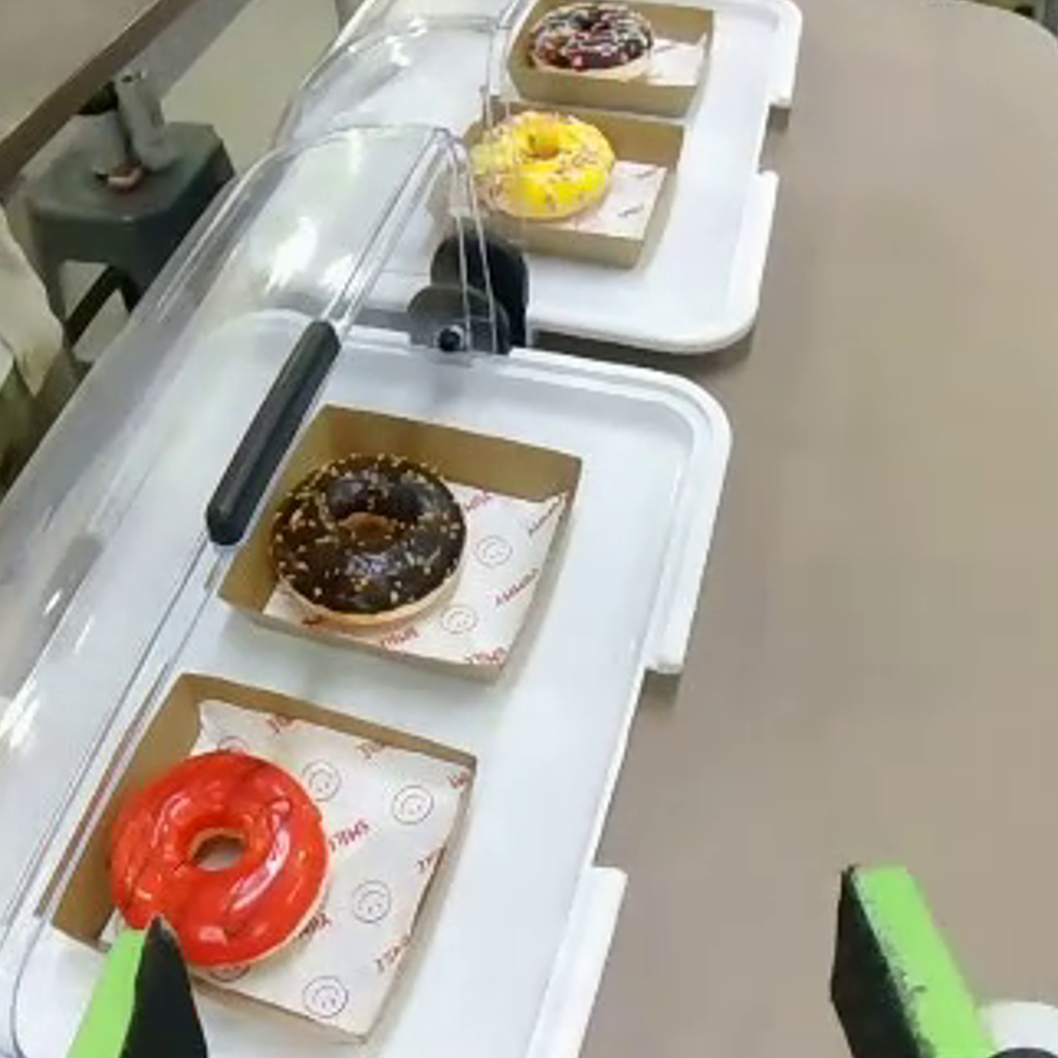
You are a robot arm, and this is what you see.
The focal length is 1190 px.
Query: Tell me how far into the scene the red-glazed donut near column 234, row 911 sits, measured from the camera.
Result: Around 45.5cm
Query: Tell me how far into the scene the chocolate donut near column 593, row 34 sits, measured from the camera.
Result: Around 81.9cm
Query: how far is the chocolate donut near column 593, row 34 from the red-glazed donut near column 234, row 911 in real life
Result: Around 68.0cm
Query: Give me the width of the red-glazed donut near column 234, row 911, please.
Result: Around 8.9cm
